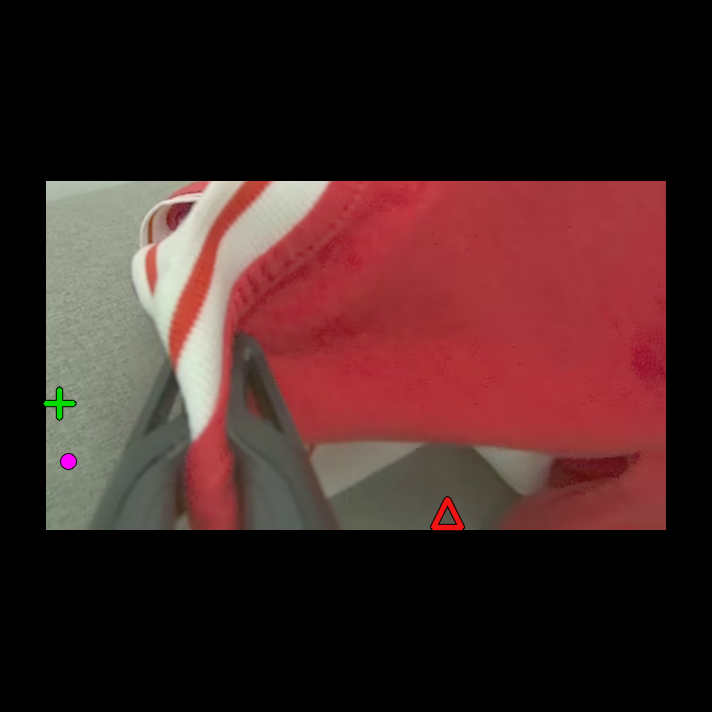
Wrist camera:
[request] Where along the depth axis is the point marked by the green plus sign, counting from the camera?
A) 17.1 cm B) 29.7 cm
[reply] A
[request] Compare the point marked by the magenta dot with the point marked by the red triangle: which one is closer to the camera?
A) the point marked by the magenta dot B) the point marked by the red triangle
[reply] A
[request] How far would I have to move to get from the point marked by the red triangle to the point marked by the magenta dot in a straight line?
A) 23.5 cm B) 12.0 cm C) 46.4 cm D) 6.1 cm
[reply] B
